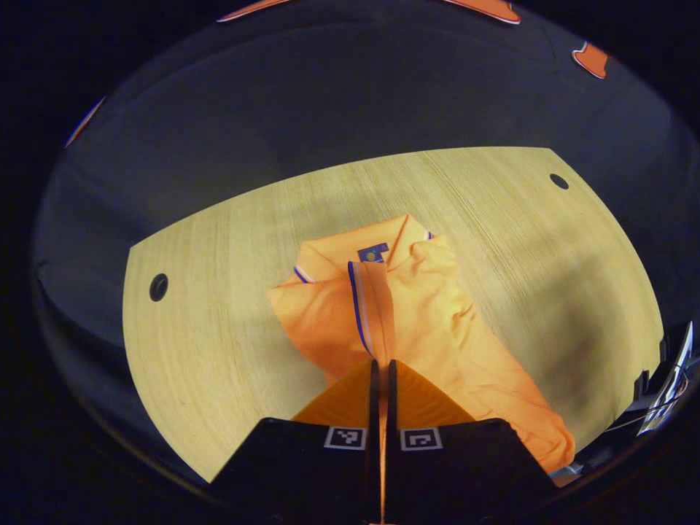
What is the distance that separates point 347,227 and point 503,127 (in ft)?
1.233

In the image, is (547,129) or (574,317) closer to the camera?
(574,317)

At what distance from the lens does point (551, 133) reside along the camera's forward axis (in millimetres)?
293

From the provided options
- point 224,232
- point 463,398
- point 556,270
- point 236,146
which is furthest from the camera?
point 224,232

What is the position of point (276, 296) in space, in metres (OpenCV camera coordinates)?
(-0.097, 0.049, 0.292)

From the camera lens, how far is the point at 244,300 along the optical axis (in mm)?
315

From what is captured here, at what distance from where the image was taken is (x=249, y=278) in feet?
1.094

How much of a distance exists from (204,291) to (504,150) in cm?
64.6

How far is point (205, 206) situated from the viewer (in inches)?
15.62

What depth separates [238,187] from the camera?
0.380 metres

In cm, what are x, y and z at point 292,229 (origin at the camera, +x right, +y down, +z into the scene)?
(-9.1, -5.9, 35.6)

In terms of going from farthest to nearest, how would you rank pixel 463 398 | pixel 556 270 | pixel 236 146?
1. pixel 236 146
2. pixel 556 270
3. pixel 463 398

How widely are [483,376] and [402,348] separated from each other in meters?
0.107

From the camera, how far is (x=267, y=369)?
26.1 centimetres

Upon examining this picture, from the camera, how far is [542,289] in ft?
0.783

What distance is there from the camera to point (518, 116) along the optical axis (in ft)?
0.883

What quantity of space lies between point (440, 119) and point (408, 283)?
30.3 centimetres

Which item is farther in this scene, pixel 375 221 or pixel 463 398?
pixel 375 221

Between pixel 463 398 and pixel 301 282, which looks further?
pixel 301 282

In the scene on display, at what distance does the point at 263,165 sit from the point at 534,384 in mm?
556

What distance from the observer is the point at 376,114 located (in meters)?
0.286

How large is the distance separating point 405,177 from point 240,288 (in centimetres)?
33.1

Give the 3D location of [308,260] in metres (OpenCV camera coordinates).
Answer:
(-0.057, -0.003, 0.312)
